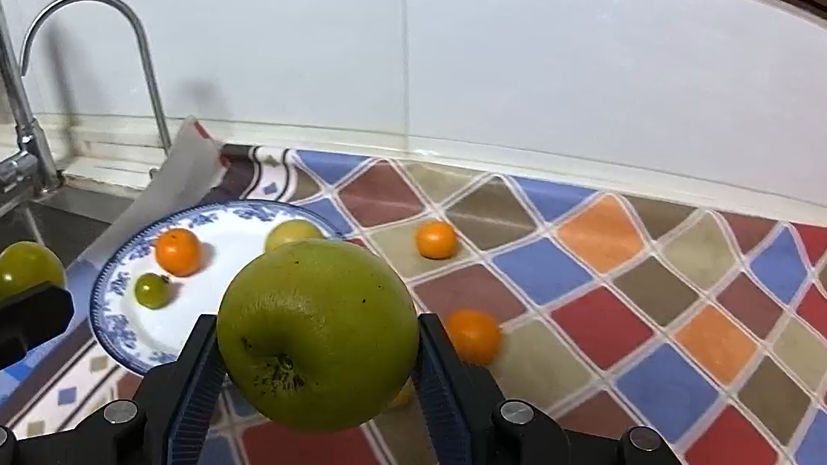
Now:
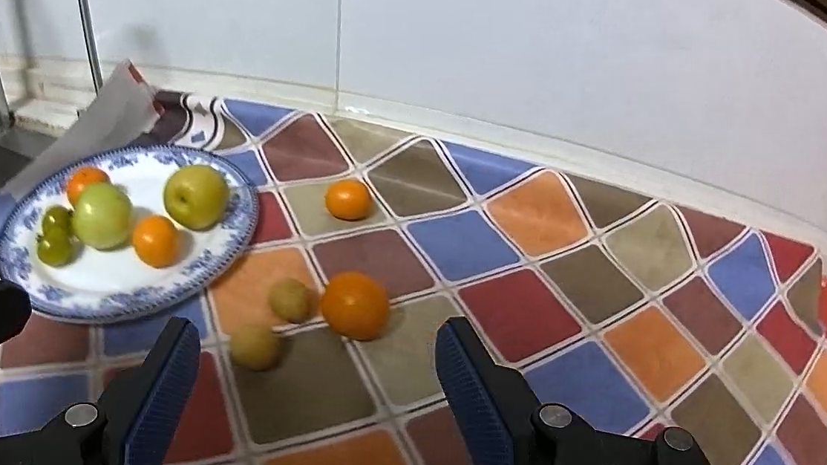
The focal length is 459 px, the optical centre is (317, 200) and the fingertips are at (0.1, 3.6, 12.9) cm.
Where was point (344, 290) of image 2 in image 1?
[462, 325]
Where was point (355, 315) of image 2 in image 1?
[476, 346]
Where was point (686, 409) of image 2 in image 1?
[748, 388]
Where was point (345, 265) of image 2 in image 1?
[447, 302]
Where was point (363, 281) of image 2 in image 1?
[476, 316]
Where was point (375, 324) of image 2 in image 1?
[491, 351]
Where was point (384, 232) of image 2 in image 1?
[473, 267]
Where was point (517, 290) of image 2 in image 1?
[596, 306]
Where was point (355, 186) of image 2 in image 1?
[441, 227]
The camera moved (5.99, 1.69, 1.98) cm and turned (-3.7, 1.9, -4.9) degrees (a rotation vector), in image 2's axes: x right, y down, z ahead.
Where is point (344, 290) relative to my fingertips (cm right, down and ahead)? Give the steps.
In image 1: (462, 325)
Lens distortion: too large to triangulate
Depth by eye: about 25.3 cm
Right of the camera = (x - centre x) * depth / focal length = (344 - 317) * 25.3 / 459 = 1.5 cm
Down from the camera = (y - centre y) * depth / focal length = (290 - 200) * 25.3 / 459 = 5.0 cm
Offset = (right, down, depth) - fingertips = (1.5, 5.0, 25.3) - (0.1, 3.6, 12.9) = (1.4, 1.4, 12.4) cm
Would the fingertips close on that exact spot? no
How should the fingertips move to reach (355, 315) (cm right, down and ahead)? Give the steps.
In image 1: (476, 346)
Lens distortion: too large to triangulate
Depth by eye: about 24.7 cm
Right of the camera = (x - centre x) * depth / focal length = (355 - 317) * 24.7 / 459 = 2.0 cm
Down from the camera = (y - centre y) * depth / focal length = (315 - 200) * 24.7 / 459 = 6.2 cm
Offset = (right, down, depth) - fingertips = (2.0, 6.2, 24.7) - (0.1, 3.6, 12.9) = (1.9, 2.6, 11.8) cm
Would the fingertips close on that exact spot? no
